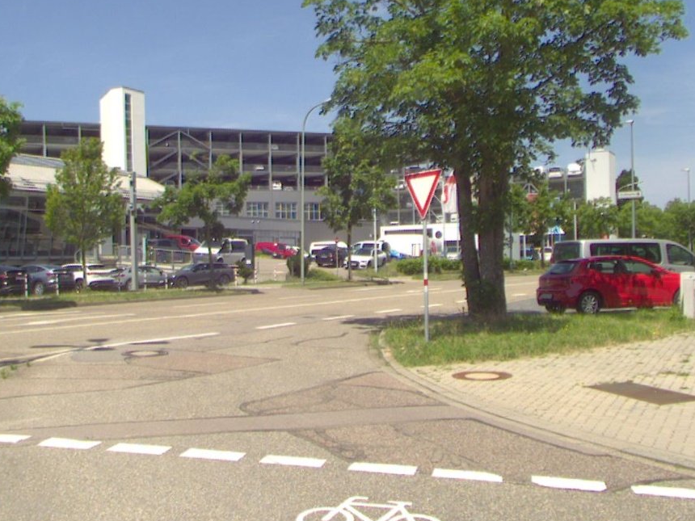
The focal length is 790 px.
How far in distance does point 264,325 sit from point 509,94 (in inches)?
359

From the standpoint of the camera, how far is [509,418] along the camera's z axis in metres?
8.37

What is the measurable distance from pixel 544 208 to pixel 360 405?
62336 millimetres

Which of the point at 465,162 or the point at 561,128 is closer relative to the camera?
the point at 561,128

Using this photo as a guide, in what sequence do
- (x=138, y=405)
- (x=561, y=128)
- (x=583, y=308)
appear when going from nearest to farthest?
(x=138, y=405) → (x=561, y=128) → (x=583, y=308)

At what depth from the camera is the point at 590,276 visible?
2004cm

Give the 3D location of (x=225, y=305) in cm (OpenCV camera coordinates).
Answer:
(-431, 152, 2737)

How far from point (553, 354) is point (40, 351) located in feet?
28.4

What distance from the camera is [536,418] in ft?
27.4

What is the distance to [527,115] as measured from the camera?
13.7 m

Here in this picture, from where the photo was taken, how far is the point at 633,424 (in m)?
7.96

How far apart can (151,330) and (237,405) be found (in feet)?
33.1

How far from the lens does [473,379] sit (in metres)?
10.6

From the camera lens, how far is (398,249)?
226 ft

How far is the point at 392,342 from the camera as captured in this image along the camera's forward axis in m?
14.3

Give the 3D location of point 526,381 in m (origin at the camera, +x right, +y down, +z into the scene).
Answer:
(2.25, 1.49, 10.42)

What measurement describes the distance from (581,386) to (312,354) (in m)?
5.11

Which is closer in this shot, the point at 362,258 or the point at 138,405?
the point at 138,405

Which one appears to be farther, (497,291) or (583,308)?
(583,308)

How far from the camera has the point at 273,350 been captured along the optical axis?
13959mm

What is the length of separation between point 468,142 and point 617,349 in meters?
4.01

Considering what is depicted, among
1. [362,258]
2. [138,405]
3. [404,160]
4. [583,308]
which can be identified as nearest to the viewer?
[138,405]

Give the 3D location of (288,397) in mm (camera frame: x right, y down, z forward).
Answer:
(-717, 1550, 9312)
